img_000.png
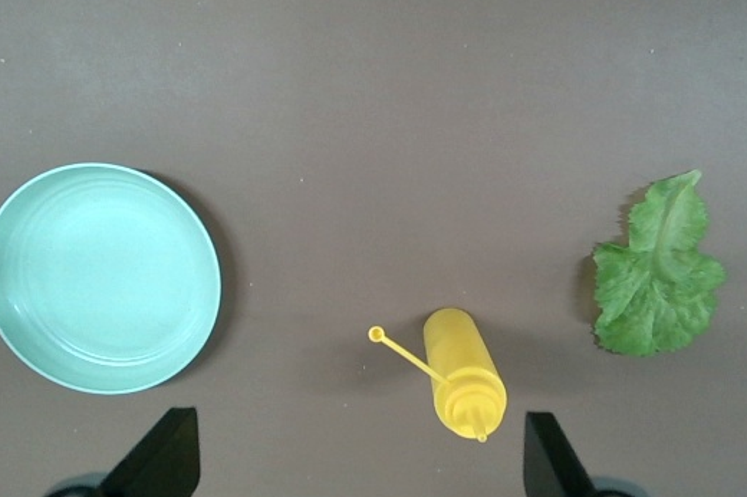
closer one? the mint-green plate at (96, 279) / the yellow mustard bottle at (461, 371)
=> The yellow mustard bottle
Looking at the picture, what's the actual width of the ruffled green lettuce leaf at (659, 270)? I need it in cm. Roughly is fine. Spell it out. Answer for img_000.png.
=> Ten centimetres
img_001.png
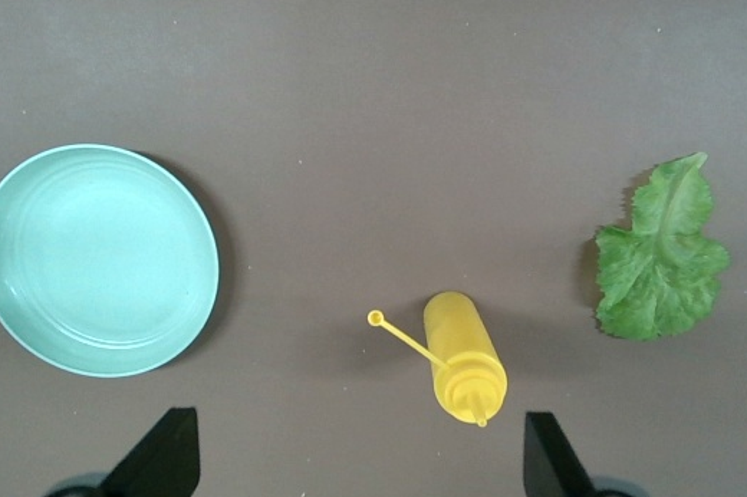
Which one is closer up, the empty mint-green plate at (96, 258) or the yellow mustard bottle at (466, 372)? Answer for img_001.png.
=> The yellow mustard bottle
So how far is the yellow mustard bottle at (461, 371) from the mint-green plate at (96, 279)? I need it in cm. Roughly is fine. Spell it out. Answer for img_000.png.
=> Thirty-three centimetres
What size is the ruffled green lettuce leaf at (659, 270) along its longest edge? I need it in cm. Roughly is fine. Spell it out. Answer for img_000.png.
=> Fourteen centimetres
